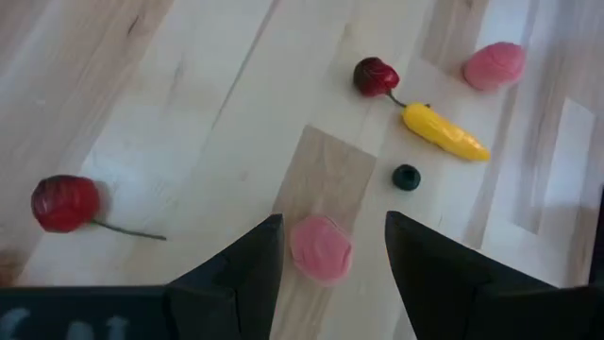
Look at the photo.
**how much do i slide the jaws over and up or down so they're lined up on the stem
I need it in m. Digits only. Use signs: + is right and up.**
[-0.090, -0.017]

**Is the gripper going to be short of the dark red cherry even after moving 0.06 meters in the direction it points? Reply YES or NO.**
YES

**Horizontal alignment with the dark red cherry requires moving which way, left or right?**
right

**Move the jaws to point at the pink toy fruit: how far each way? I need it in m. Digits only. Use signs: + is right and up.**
[-0.002, -0.030]

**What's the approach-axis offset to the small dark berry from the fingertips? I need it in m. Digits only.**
0.069

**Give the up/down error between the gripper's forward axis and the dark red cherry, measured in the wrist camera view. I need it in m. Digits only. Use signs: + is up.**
+0.048

